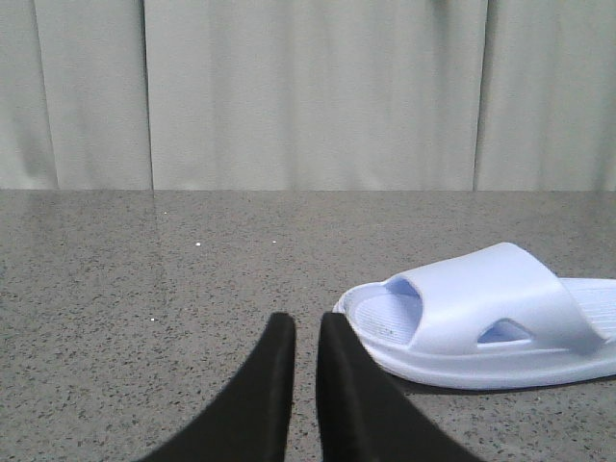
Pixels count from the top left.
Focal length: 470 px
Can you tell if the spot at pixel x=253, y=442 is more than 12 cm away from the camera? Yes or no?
No.
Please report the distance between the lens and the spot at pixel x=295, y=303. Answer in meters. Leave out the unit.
0.352
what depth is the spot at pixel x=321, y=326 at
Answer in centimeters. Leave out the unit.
10.4
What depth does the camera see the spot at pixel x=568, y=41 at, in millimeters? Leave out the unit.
634
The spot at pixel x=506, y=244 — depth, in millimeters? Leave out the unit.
312
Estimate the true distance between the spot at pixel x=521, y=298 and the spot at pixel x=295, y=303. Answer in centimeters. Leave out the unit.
15.7
